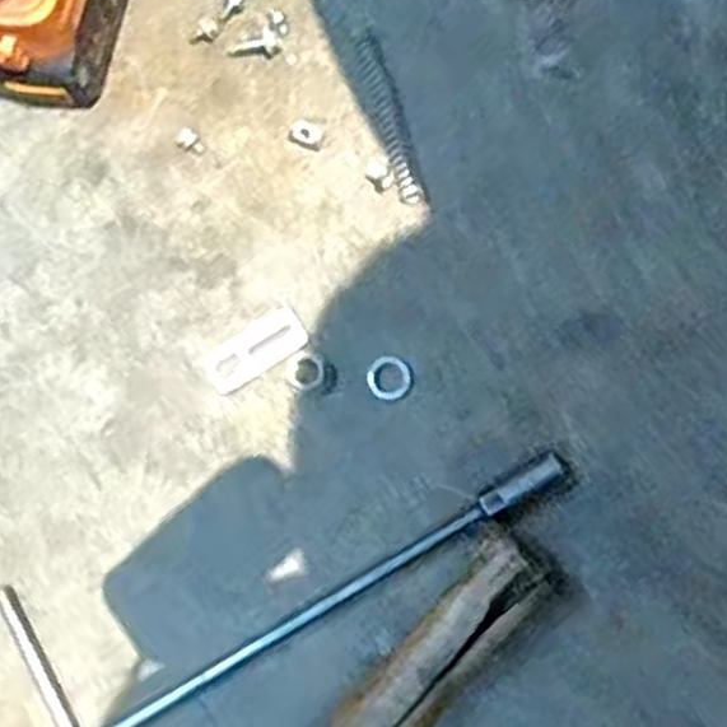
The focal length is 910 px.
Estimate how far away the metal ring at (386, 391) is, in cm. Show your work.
Edges: (365, 379), (413, 379)
Actual span ≈ 2.8 cm
Span in the image = 413 - 365 = 48 px
Distance = focal length × actual span / span in the image = 910 × 2.8 / 48 = 53.1 cm
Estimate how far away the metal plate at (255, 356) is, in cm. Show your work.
Edges: (207, 379), (301, 320)
Actual span ≈ 6.4 cm
Span in the image = √((301 - 207)² + (379 - 320)²) = 111 px
Distance = focal length × actual span / span in the image = 910 × 6.4 / 111 = 52.5 cm
